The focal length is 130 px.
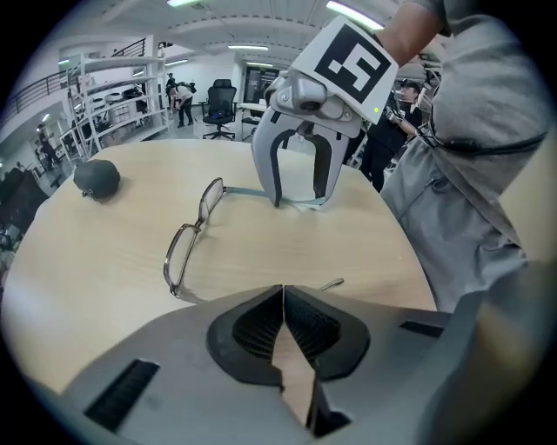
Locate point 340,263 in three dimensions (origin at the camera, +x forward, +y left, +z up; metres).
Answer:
(0.159, -0.077, -0.056)

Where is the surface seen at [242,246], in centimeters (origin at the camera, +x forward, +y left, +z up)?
(14.4, 4.5, -2.9)

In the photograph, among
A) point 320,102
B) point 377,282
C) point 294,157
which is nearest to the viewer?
point 320,102

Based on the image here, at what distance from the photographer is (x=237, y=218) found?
0.546ft

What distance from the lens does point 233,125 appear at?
238.1 cm

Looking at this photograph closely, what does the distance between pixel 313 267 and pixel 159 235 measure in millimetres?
186

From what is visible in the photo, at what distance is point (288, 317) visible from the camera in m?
0.092

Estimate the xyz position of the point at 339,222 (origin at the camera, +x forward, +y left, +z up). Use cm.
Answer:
(20.8, -9.6, -0.2)

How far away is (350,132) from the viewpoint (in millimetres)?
120

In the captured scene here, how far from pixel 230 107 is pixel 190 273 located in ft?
9.574

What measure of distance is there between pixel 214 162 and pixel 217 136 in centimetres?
272.3

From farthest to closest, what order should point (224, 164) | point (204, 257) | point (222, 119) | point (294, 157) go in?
point (222, 119) → point (294, 157) → point (224, 164) → point (204, 257)

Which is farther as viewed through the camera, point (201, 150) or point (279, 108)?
point (201, 150)

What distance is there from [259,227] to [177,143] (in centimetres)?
34.4

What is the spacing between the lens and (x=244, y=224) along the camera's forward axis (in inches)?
6.43

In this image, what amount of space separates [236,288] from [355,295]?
13.9 cm

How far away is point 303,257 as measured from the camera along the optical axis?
154 mm

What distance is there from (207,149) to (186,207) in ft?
0.642

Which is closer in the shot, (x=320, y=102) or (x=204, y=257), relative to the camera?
(x=320, y=102)

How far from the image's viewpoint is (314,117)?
0.109m

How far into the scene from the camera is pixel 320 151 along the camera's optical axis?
15.1cm

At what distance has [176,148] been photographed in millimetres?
249
